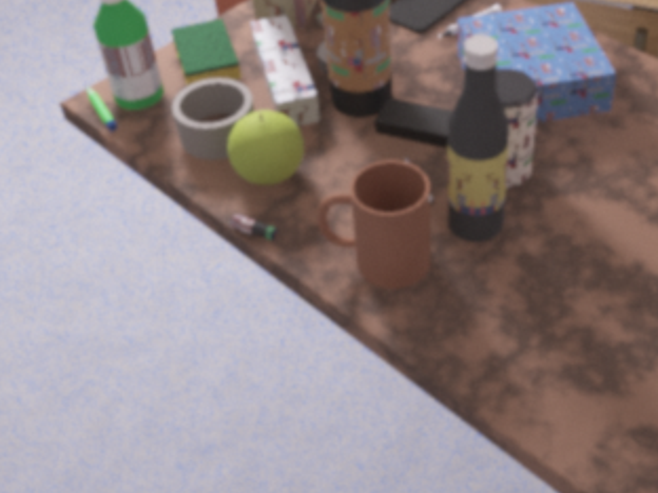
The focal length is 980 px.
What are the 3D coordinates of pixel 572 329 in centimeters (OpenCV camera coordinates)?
(23.5, 8.0, 94.0)

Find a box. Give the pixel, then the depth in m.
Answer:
(285,70), 1.193 m

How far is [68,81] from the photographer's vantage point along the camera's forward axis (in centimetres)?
283.1

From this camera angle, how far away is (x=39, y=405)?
6.796 ft

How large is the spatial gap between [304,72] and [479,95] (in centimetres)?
33.7

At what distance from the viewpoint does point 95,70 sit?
2.856m

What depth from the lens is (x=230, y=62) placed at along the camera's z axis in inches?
48.64

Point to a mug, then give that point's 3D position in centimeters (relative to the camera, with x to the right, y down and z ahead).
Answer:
(386, 237), at (5.6, -1.0, 94.1)

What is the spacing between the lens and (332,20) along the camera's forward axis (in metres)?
1.096

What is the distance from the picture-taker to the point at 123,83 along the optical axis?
47.25 inches

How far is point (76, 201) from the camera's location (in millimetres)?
2483

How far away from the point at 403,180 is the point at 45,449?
1279 millimetres

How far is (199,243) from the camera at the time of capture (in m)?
2.349

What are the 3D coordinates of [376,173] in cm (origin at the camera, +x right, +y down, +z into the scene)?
(4.8, -7.3, 97.7)

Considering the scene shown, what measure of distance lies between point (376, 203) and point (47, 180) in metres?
1.721
